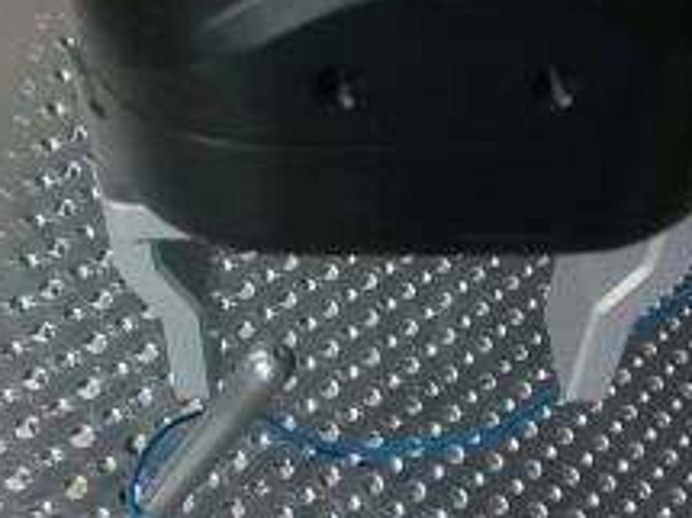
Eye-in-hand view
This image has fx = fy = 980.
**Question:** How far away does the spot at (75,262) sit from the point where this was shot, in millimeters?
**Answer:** About 395 millimeters

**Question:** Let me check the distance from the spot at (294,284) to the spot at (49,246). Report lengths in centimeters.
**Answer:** About 10.6 centimeters

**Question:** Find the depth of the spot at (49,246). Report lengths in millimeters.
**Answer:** About 395 millimeters

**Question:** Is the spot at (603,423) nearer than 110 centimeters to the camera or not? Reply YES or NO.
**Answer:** YES

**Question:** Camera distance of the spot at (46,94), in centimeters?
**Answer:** About 43.3 centimeters

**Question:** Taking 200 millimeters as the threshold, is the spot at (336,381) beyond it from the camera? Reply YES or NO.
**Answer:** YES

